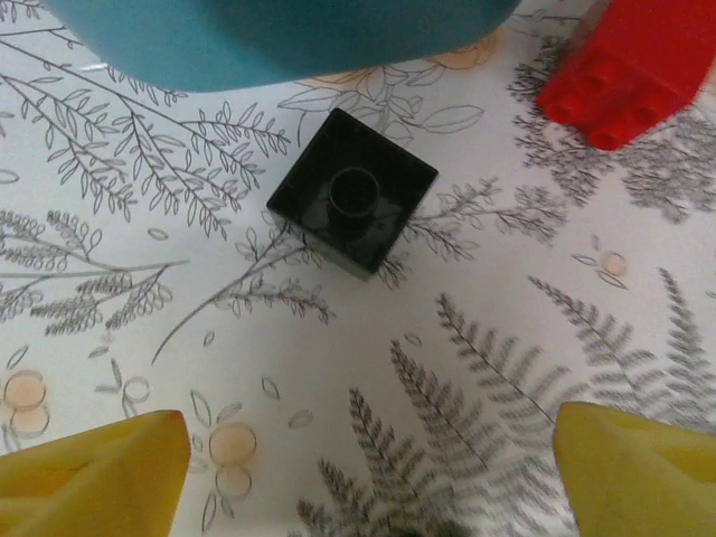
A crop window starts centred on the image; to move it farther from the red lego located at (631, 74), should it slide right or left?
Answer: left
In an unmirrored copy of the camera image, which side of the black lego located at (352, 207) would the red lego located at (631, 74) appear on: left or right?
Answer: right
In a top-to-bottom list of what's in the photo, would the black lego located at (352, 207) be placed ahead of the red lego located at (631, 74)?
Answer: no
